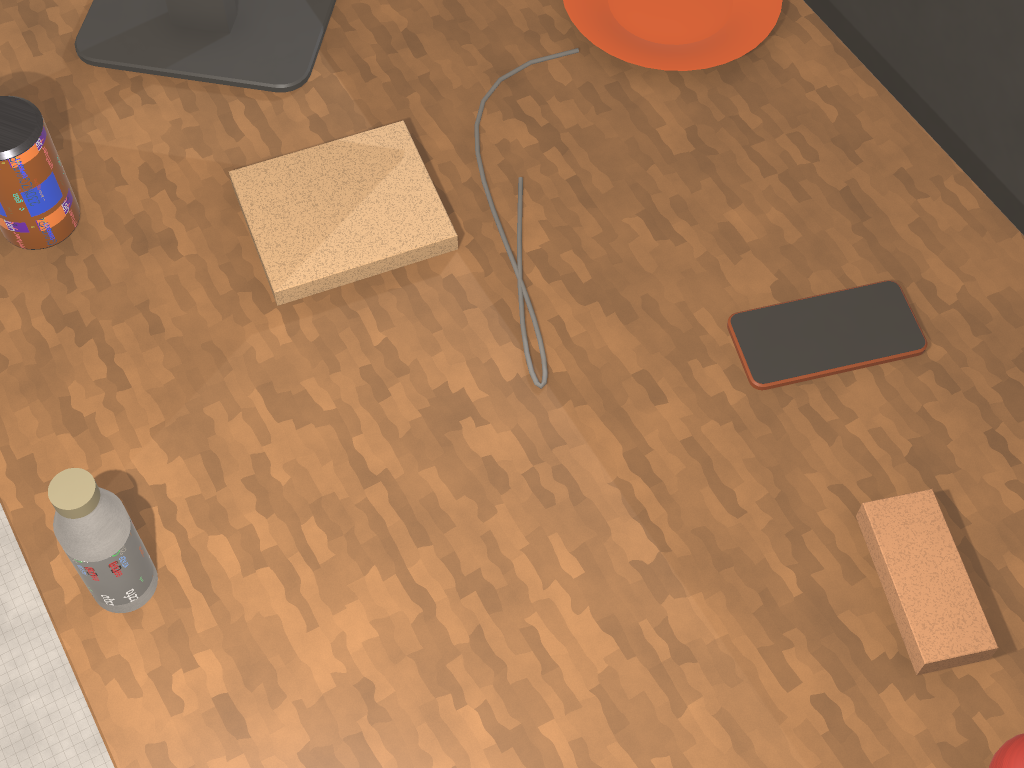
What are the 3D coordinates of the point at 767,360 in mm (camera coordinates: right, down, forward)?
(202, -19, 1134)

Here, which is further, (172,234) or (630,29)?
(630,29)

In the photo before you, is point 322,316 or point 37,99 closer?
point 322,316

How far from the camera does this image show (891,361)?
114.1 cm

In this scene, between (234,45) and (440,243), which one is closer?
(440,243)

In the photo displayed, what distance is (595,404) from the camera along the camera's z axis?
1.121 metres

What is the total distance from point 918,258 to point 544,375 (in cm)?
33.6

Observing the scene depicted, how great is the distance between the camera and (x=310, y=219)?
3.897 feet

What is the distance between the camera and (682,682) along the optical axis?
3.298 feet

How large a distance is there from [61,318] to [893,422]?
2.194 ft

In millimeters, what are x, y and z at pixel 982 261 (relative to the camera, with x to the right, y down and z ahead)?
(393, -102, 1195)

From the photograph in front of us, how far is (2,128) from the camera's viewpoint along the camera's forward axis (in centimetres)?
110.4

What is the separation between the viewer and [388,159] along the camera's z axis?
1.221 m

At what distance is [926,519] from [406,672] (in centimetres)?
39.2

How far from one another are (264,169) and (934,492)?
0.606 meters

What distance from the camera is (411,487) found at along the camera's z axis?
1083 mm

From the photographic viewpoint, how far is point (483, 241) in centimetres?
120.2
